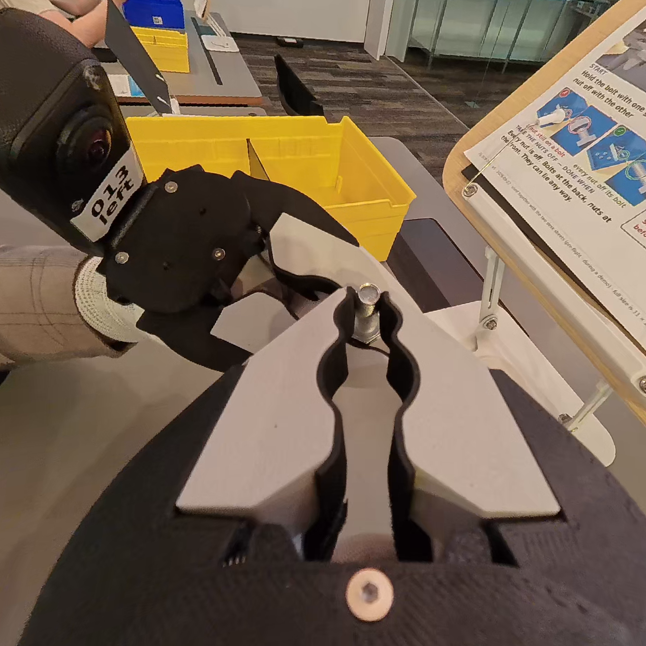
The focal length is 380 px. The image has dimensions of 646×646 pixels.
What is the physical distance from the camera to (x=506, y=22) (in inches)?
182.00

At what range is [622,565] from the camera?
51 millimetres

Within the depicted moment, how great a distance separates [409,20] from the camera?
4.479 m

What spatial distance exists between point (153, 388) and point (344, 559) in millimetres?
221

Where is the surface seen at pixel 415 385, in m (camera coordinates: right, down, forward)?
(0.022, 0.015, 0.088)

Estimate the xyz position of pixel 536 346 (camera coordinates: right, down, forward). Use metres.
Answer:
(0.254, 0.030, 0.424)

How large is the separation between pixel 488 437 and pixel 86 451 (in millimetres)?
343

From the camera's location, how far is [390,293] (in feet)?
0.413

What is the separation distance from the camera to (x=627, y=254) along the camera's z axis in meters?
0.225

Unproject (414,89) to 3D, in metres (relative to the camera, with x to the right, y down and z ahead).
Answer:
(1.017, -2.508, 4.105)

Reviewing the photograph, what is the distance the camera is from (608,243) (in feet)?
0.770

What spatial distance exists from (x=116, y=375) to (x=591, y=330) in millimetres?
384

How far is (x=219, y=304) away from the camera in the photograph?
0.607 feet

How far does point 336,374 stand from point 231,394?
28mm

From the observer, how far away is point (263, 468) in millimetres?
71

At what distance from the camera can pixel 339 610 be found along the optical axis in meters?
0.047

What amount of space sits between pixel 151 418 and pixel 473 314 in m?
0.359

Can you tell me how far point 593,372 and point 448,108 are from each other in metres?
4.217
